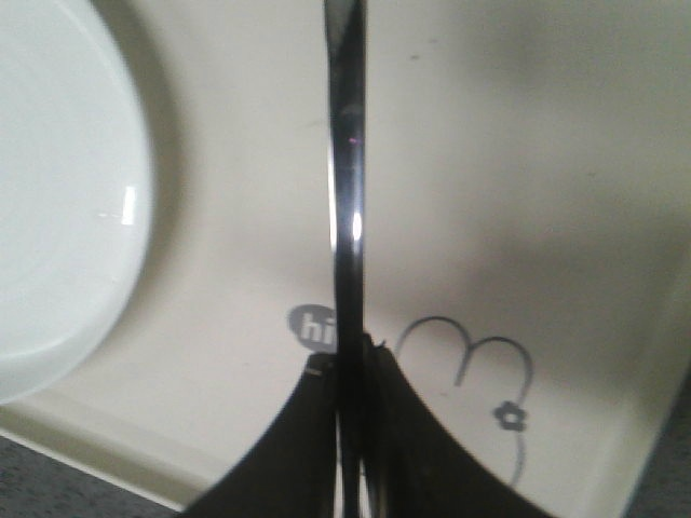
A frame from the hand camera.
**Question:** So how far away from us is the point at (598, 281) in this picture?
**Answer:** roughly 18.2 cm

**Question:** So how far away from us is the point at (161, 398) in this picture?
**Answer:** roughly 21.1 cm

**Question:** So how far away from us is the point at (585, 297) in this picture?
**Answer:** roughly 18.3 cm

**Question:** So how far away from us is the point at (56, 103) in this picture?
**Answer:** roughly 19.8 cm

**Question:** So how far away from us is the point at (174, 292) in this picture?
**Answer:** roughly 20.4 cm

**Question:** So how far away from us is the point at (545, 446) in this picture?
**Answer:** roughly 19.1 cm

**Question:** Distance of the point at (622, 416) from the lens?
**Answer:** roughly 18.6 cm

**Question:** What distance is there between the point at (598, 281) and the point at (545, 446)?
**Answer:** roughly 6.2 cm

